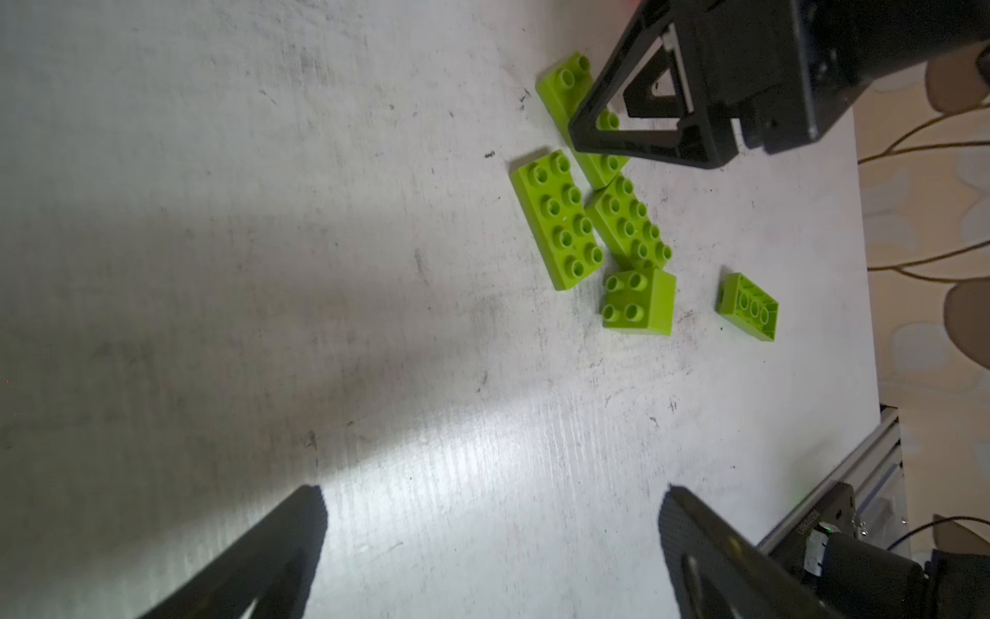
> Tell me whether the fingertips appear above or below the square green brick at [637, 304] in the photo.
Below.
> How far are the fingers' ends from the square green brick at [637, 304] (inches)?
Approximately 5.2 in.
